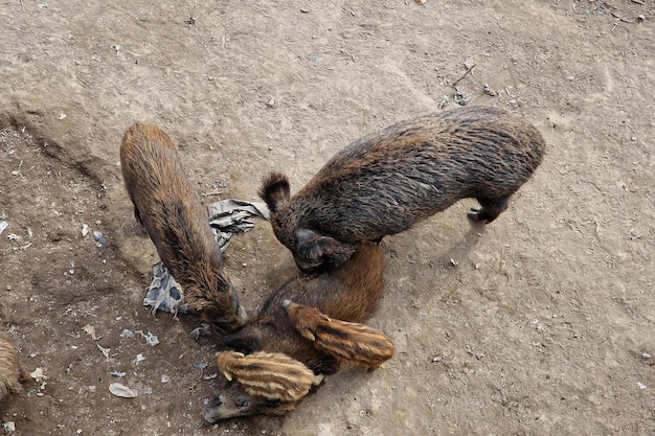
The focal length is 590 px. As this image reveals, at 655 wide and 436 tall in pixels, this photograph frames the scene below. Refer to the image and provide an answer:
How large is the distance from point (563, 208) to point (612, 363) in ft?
5.76

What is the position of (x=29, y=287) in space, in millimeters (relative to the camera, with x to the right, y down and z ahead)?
(-2925, 678, 5801)

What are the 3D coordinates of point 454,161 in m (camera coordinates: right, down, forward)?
(1.18, -0.52, 5.47)

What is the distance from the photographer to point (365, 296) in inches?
221

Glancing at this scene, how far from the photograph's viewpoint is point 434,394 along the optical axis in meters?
5.55

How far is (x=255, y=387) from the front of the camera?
16.4 feet

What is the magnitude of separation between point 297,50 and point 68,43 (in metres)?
2.84

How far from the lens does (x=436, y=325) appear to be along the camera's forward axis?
5.89 m

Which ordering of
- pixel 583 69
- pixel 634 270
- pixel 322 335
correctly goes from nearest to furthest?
pixel 322 335
pixel 634 270
pixel 583 69

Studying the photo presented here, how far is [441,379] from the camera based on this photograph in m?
5.63

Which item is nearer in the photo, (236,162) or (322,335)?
(322,335)

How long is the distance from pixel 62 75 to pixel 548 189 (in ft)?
19.3

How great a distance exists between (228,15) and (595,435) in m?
6.53

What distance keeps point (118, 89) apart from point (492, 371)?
5.29 m

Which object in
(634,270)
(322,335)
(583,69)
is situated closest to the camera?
(322,335)

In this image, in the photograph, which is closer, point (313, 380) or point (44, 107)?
point (313, 380)

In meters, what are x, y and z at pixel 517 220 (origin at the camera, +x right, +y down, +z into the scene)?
(2.10, 0.02, 6.53)

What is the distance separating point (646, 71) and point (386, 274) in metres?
4.58

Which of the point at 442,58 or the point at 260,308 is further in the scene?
the point at 442,58

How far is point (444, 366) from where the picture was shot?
5.69 m

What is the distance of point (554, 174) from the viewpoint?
6.83 metres

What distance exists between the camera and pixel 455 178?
5.53m

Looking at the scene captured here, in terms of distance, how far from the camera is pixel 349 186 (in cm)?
555
